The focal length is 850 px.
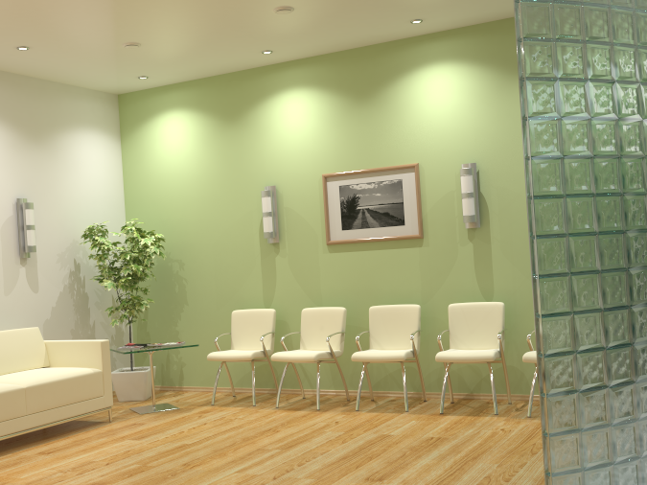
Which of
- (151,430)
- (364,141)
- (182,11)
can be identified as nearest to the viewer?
(182,11)

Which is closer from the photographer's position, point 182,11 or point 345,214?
point 182,11

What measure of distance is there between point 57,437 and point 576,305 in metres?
4.54

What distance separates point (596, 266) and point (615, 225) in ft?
0.86

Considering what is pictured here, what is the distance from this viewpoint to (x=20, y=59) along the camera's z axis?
7686 millimetres

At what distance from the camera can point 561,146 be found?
442 cm

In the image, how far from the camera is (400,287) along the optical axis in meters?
8.05

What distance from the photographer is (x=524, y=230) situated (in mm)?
7529

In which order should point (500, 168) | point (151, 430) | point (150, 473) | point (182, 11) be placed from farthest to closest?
point (500, 168)
point (151, 430)
point (182, 11)
point (150, 473)

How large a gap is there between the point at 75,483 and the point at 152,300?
406 cm

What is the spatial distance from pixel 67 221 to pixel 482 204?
4.19 m

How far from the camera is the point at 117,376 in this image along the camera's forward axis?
339 inches

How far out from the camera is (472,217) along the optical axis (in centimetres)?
760

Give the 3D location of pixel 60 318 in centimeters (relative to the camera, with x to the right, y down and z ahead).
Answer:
(-267, 78, 851)

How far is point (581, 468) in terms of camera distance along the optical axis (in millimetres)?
4390

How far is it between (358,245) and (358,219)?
0.85 feet

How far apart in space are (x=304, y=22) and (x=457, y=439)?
142 inches

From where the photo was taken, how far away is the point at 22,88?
825 cm

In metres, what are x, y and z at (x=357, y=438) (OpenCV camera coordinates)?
(0.25, 1.46, 6.34)

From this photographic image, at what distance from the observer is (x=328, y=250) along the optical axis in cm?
838

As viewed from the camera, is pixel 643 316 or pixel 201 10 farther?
pixel 201 10

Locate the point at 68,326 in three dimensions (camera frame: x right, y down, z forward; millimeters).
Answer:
(-2622, 863, 8599)

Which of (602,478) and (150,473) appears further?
(150,473)
